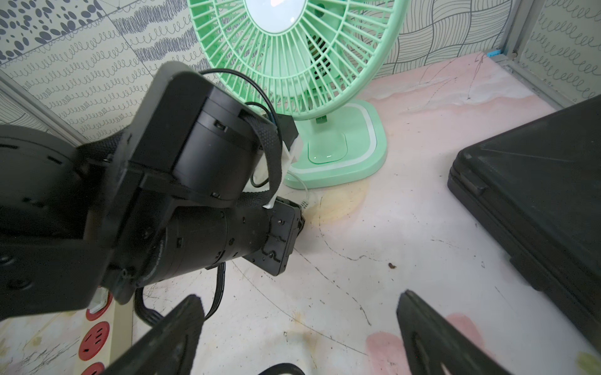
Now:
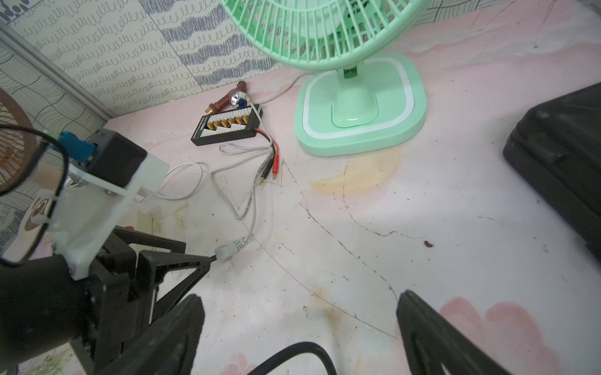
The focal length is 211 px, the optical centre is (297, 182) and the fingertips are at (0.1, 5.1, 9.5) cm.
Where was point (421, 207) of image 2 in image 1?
[385, 232]
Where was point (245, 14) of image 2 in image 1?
[231, 77]
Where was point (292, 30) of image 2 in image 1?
[270, 90]
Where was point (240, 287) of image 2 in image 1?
[223, 317]
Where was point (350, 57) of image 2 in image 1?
[318, 112]
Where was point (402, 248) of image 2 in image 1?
[370, 271]
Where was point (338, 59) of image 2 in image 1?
[307, 113]
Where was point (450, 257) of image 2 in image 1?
[410, 276]
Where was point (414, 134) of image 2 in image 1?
[378, 169]
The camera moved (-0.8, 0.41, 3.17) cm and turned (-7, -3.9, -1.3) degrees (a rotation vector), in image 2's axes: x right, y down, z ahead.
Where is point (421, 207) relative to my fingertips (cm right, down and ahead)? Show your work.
In image 1: (385, 232)
Lens distortion: small
Corrected for the turn = (385, 232) rotated by (7, 3.9, 1.3) degrees = (399, 209)
Disparity in x = 399 - 421 = -22 px
Pixels from centre = 399 - 297 = 102 px
Depth = (focal length × move right - pixels from centre × move ahead) / disparity = (211 × (-0.8) - 102 × 3.17) / (-22) = (-168.8 - 323.34) / (-22) = -492.14 / (-22) = 22.4 cm
Right of the camera ≈ 13.2 cm
Down from the camera ≈ 2.4 cm
Offset = (right, down, depth) - fingertips = (13.2, 2.4, 22.4) - (0.1, 5.1, 9.5) = (13.1, -2.7, 12.9) cm
Between the fingers? no
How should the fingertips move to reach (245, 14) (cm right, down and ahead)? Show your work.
In image 1: (231, 77)
Lens distortion: small, but non-square pixels can throw off triangulation
Estimated depth ≈ 19.3 cm
Right of the camera ≈ -4.7 cm
Down from the camera ≈ -14.4 cm
Offset = (right, down, depth) - fingertips = (-4.7, -14.4, 19.3) - (0.1, 5.1, 9.5) = (-4.8, -19.5, 9.8) cm
Between the fingers? no
